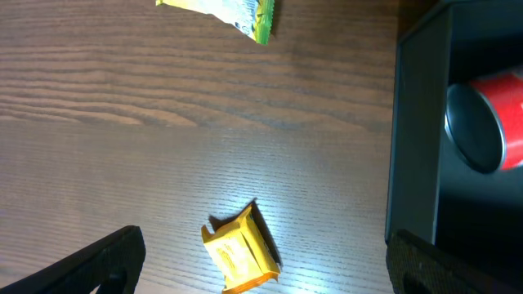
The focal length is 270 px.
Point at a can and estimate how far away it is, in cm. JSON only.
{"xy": [484, 113], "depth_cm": 17.0}
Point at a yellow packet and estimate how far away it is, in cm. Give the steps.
Position in the image: (237, 247)
Edge pixels: (214, 261), (264, 242)
Size in pixels = sqrt((264 - 214)^2 + (261 - 242)^2) = 53 px
True size: about 5.0 cm
Distance = focal length * true size / size in pixels = 270 * 5.0 / 53 = 25.5 cm
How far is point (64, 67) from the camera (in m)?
0.283
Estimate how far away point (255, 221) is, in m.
0.267
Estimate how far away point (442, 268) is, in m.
0.066
